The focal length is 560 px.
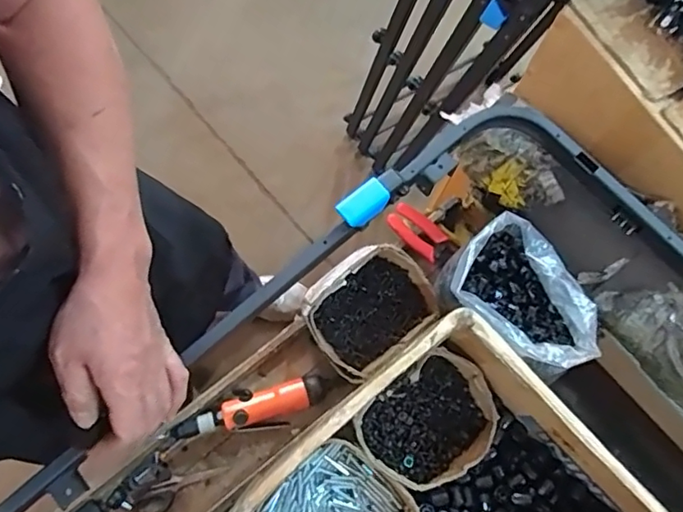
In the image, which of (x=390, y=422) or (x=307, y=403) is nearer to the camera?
(x=390, y=422)

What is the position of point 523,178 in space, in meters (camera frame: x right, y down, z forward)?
(0.220, -0.094, 0.681)

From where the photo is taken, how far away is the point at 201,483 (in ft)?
2.505

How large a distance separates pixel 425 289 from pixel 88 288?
1.503ft

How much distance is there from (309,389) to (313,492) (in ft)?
0.478

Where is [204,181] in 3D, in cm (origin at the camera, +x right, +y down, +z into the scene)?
(-38.9, -21.1, 159.7)

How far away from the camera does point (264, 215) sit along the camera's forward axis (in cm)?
158.8

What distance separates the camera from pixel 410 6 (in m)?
0.980

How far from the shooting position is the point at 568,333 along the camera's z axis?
0.663m

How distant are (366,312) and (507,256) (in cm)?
21.0

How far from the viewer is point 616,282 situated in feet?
2.131

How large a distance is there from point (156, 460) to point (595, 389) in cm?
64.7

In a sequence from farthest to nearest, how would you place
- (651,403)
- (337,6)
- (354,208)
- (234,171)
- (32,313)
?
(337,6), (234,171), (651,403), (354,208), (32,313)

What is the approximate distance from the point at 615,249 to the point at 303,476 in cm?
45.0

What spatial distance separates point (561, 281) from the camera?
0.652m

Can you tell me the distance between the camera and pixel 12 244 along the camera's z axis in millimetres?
384

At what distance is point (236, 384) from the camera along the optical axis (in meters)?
0.794

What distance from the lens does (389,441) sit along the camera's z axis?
69.0cm

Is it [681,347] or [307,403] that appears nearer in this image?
[681,347]

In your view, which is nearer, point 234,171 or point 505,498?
point 505,498

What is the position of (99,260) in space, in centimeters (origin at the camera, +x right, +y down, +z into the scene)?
(-19.5, 0.4, 45.4)

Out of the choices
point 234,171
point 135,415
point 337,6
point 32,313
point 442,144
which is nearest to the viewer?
point 32,313

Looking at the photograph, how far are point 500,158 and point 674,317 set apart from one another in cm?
26.5
